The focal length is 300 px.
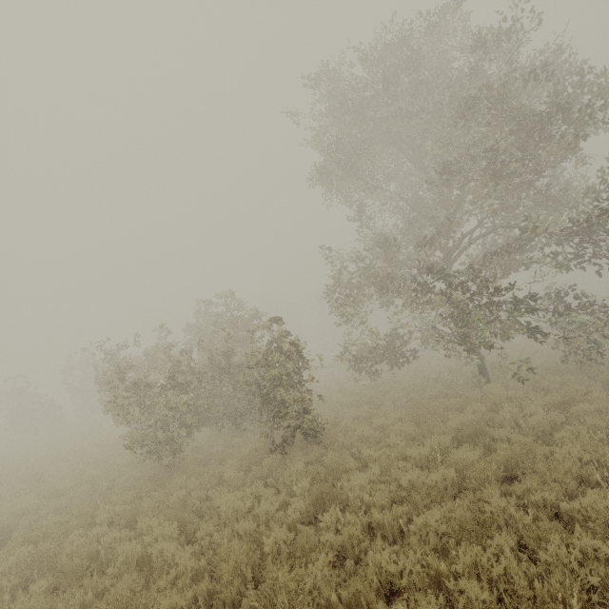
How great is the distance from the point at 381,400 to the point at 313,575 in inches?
409

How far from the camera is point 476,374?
48.7 ft

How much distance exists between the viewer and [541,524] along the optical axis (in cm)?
412

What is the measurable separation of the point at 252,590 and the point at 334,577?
3.91ft

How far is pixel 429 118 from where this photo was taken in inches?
476

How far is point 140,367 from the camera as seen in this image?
51.5 ft

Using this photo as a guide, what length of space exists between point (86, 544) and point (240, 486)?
126 inches

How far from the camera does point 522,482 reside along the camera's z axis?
5.36 meters

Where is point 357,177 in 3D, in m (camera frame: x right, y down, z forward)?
(2.51, -6.03, 14.45)

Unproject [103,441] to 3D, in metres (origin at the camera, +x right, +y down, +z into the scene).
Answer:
(-11.66, 7.91, 17.64)

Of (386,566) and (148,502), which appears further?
(148,502)

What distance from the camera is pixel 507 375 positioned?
1366cm

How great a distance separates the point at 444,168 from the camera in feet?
35.3

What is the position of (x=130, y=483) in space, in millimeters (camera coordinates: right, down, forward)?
(-5387, 5564, 9445)

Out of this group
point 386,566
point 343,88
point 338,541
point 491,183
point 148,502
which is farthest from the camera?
point 343,88

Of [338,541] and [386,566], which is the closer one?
[386,566]

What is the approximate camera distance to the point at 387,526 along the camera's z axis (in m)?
5.36

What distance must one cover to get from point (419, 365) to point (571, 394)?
13000 millimetres

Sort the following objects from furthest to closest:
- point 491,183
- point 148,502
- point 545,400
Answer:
point 491,183 → point 545,400 → point 148,502

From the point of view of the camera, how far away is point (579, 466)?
5.83 metres

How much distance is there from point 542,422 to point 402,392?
7327 mm
